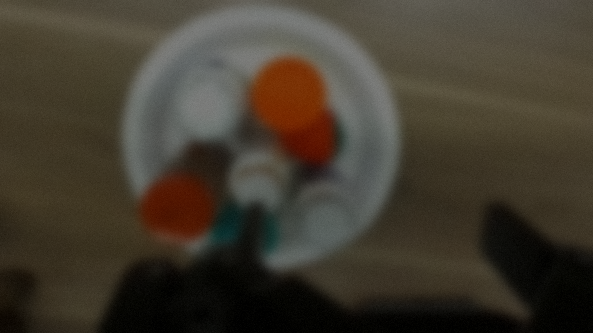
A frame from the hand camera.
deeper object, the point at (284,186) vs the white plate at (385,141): The white plate at (385,141).
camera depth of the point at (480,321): 0.092 m.
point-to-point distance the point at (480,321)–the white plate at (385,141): 0.240 m.
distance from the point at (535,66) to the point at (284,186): 0.229 m.
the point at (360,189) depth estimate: 0.345 m.
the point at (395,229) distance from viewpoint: 0.373 m.
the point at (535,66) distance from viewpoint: 0.325 m.
